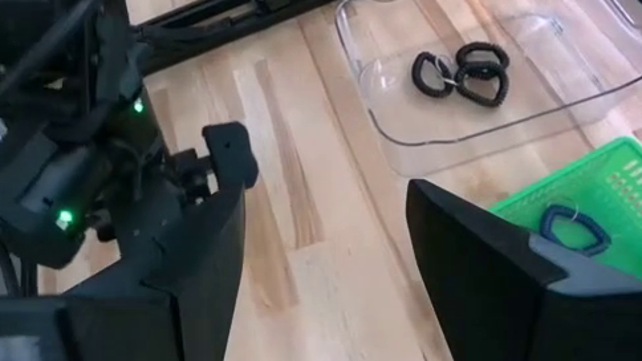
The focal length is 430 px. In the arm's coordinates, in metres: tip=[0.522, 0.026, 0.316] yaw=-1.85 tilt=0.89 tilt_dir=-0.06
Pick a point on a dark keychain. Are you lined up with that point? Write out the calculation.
Dark keychain: at (556, 211)
Where the gripper would land if lowered vertically: (403, 319)
Gap right in the image ≈ 0.146 m
Gap up in the image ≈ 0.086 m
Image right, in the arm's axes = (cos(yaw), sin(yaw)) = (cos(-1.85), sin(-1.85)) = (-0.276, -0.961)
Image up, in the arm's axes = (-sin(yaw), cos(yaw)) = (0.961, -0.276)
Move = gap right × image right + gap up × image up = 0.146 × (-0.276, -0.961) + 0.086 × (0.961, -0.276) = (0.042, -0.164) m
Goal = tip + move = (0.522, 0.026) + (0.042, -0.164) = (0.564, -0.138) m
Length of the move = √(0.042² + (-0.164)²) = 0.169 m
Lined up (within 0.02 m)? 0.169 ≥ 0.02, so no
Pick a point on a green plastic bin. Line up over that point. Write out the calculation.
Green plastic bin: at (616, 185)
Where the gripper would land if lowered vertically: (403, 319)
Gap right in the image ≈ 0.199 m
Gap up in the image ≈ 0.105 m
Image right, in the arm's axes = (cos(yaw), sin(yaw)) = (cos(-1.85), sin(-1.85)) = (-0.276, -0.961)
Image up, in the arm's axes = (-sin(yaw), cos(yaw)) = (0.961, -0.276)
Move = gap right × image right + gap up × image up = 0.199 × (-0.276, -0.961) + 0.105 × (0.961, -0.276) = (0.046, -0.220) m
Goal = tip + move = (0.522, 0.026) + (0.046, -0.220) = (0.568, -0.194) m
Length of the move = √(0.046² + (-0.220)²) = 0.225 m
Already lined up (within 0.02 m)? 0.225 ≥ 0.02, so no
